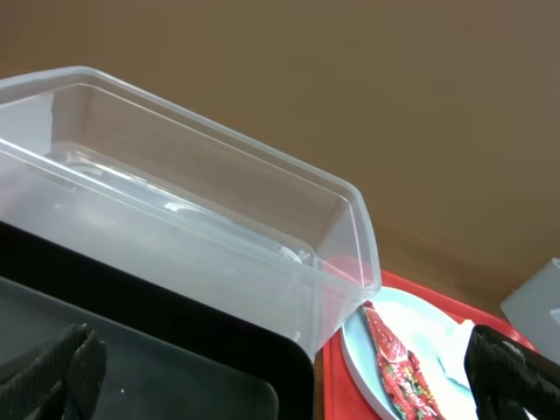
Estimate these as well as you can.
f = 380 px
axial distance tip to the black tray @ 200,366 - 5 in
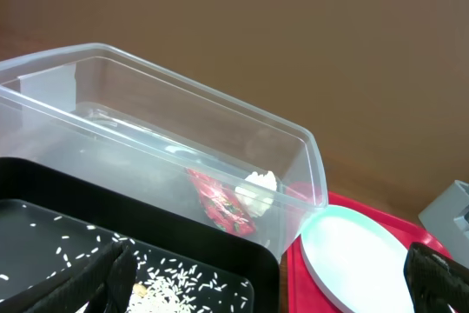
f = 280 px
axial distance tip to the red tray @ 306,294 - 5 in
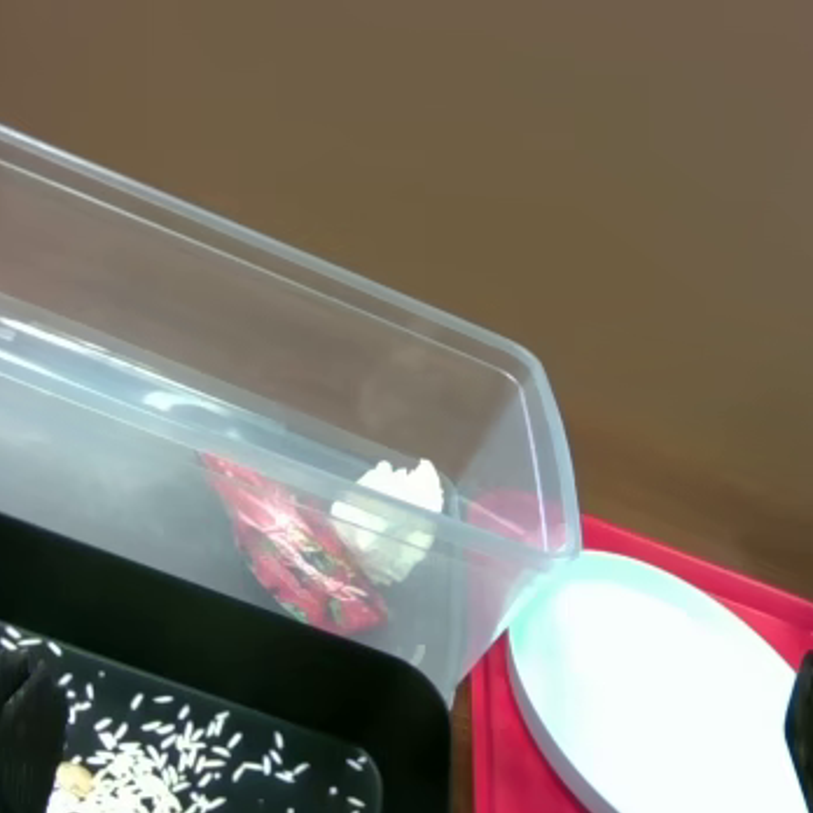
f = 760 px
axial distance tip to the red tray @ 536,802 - 5 in
